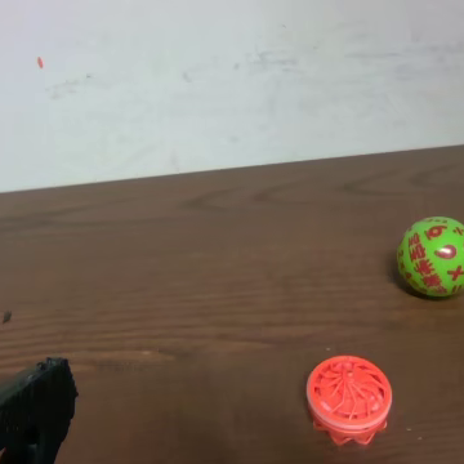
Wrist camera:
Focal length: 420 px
> you're the gripper. is the orange toy less than 7.8 centimeters from your fingertips? (yes/no)
no
